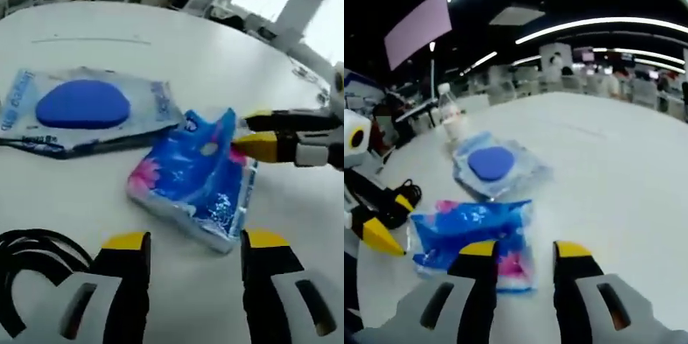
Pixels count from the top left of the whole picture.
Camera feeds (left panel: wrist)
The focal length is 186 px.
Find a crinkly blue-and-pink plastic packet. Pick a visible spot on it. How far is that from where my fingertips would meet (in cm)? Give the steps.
Where the fingertips would meet: pixel (185, 225), depth ~ 12.4 cm
Crinkly blue-and-pink plastic packet: pixel (193, 187), depth ~ 14.7 cm
Ahead = object depth - fingertip depth = 14.7 - 12.4 = 2.3 cm
Right of the fingertips ~ 0.6 cm
Down from the fingertips ~ -2.3 cm
Total distance = sqrt(ahead**2 + right**2 + down**2) = sqrt(2.3**2 + 0.6**2 + (-2.3)**2) = 3.3 cm
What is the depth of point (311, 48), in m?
1.747
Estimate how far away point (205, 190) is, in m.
0.144
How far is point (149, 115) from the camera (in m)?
0.195
